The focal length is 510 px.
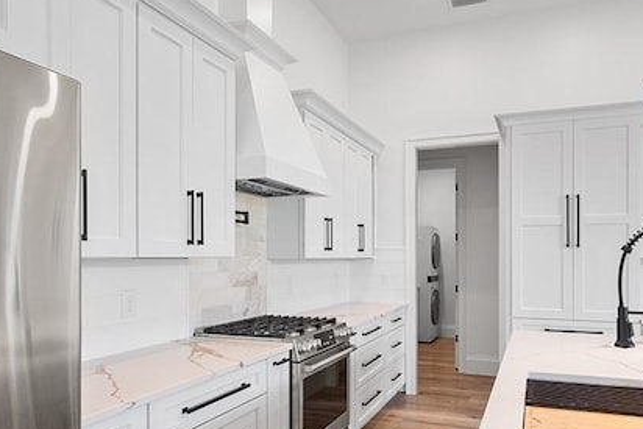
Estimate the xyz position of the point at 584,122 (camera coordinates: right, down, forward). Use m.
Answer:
(2.05, -0.71, 3.91)

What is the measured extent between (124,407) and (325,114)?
2.77 meters

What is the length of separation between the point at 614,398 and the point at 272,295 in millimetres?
2438

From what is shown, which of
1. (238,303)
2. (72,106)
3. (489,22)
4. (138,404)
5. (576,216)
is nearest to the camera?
(72,106)

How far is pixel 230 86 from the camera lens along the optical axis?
2805mm

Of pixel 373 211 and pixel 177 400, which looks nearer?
pixel 177 400

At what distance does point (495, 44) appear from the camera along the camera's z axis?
477cm

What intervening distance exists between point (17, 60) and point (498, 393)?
5.04ft

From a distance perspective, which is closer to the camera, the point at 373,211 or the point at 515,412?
the point at 515,412

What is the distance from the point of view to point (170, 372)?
194cm

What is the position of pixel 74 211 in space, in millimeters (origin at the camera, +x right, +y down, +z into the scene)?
(-569, -3, 1221)

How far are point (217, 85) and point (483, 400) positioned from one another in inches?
142

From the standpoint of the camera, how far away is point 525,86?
4.63 meters

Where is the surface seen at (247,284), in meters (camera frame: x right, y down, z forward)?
(-0.48, 0.47, 3.34)

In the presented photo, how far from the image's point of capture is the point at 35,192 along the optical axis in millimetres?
1121

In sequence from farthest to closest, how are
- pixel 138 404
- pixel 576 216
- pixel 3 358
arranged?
pixel 576 216
pixel 138 404
pixel 3 358

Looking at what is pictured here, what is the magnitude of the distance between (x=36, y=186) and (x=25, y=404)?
0.46m

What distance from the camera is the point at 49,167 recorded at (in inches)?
45.7

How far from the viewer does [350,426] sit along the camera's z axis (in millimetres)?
3292

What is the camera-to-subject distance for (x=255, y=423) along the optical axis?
2.24m

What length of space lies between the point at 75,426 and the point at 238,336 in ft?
4.90

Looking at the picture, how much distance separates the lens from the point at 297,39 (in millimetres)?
4351

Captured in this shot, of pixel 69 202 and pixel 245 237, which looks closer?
pixel 69 202
